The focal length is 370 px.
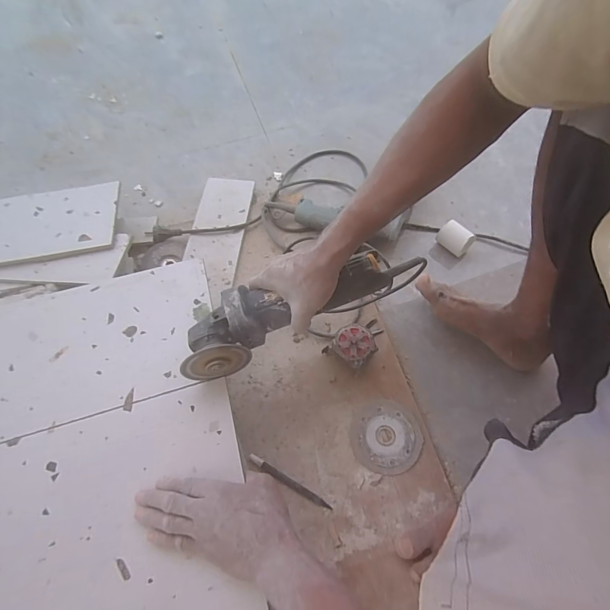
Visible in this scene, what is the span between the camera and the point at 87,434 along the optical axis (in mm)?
458

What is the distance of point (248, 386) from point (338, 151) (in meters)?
0.57

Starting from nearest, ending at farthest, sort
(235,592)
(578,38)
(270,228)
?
(578,38)
(235,592)
(270,228)

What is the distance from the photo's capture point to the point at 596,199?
0.33 m

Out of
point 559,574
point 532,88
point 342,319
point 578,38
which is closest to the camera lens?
point 559,574

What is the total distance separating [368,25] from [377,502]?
122.8cm

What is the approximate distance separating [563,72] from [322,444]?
0.49 m

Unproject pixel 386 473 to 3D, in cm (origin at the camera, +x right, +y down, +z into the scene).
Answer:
(11.5, 23.9, 52.2)

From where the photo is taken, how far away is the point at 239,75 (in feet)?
3.22

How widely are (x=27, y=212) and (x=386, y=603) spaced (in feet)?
2.69

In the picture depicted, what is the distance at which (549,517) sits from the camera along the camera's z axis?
0.16m

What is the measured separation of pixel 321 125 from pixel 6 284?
0.72 meters

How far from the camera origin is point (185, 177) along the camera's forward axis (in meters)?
0.83

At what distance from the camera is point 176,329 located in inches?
20.52

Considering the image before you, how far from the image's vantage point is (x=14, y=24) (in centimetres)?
121.7

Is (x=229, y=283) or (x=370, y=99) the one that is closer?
(x=229, y=283)

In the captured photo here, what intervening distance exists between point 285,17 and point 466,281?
98.4 centimetres

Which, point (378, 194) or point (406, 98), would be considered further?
point (406, 98)

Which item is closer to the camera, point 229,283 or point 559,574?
point 559,574

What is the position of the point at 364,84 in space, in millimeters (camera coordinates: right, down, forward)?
(154, -565, 945)

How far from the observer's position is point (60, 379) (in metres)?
0.49

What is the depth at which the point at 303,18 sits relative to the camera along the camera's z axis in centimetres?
109.1

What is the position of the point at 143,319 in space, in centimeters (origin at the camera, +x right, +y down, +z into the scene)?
(-23.2, 2.1, 52.9)
